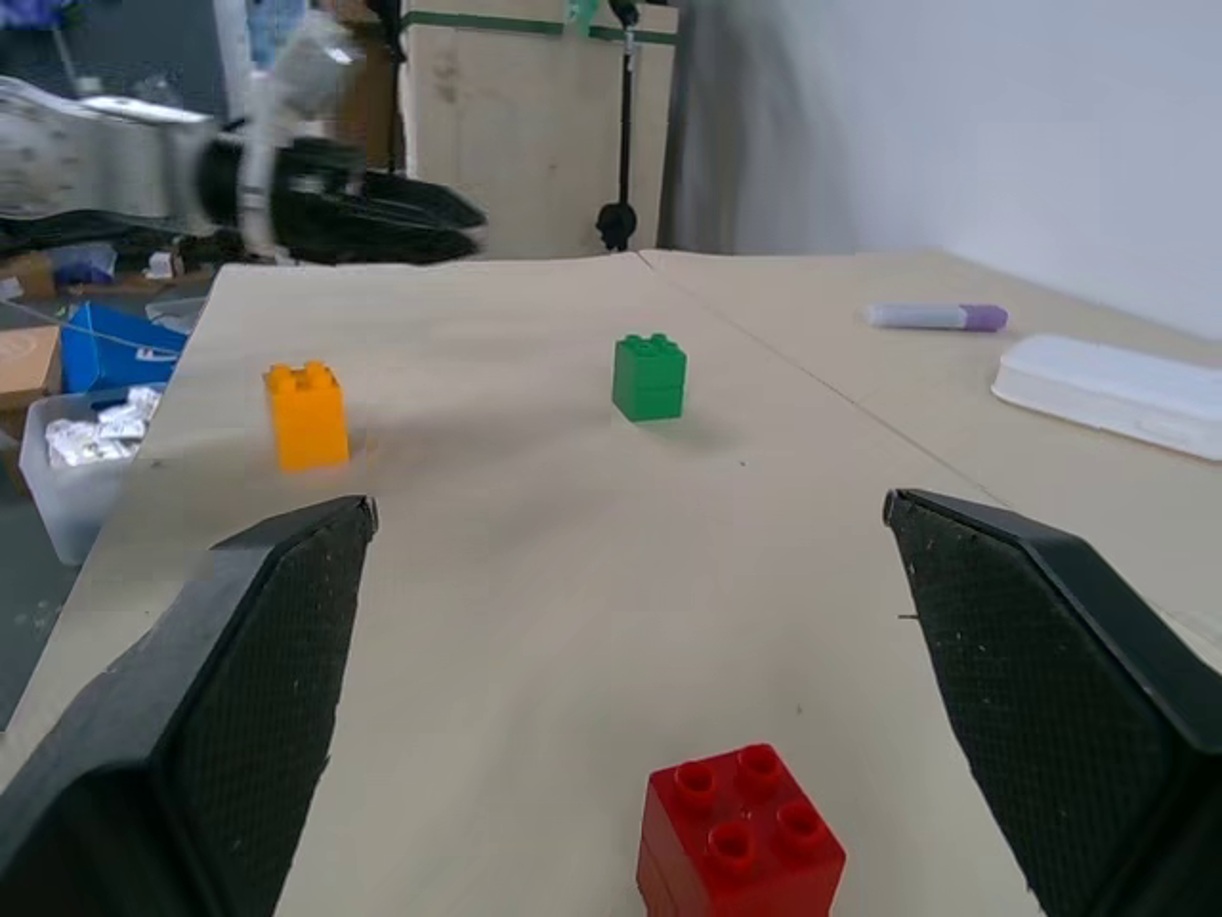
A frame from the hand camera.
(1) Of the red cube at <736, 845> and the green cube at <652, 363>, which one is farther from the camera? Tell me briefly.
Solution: Farther: the green cube
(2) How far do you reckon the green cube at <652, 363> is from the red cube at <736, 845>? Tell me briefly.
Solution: 11 inches or so.
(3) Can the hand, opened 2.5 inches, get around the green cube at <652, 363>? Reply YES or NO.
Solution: YES.
